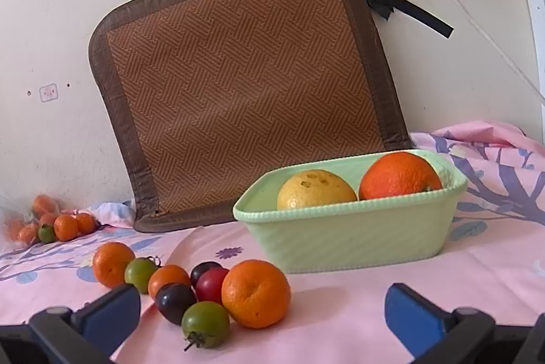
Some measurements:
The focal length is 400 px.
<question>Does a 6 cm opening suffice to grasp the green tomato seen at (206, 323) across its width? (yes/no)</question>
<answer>yes</answer>
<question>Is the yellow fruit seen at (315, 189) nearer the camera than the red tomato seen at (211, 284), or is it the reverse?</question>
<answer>It looks like the red tomato is nearer.</answer>
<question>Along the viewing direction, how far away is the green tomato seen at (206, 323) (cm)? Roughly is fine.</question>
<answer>I'd say 22 cm.</answer>
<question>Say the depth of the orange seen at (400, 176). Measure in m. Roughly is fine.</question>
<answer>0.28 m.</answer>
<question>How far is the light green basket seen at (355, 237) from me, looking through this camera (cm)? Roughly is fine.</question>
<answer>27 cm from the camera.</answer>
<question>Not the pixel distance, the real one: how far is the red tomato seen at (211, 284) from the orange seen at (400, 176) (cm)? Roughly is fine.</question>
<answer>Looks like 15 cm.</answer>
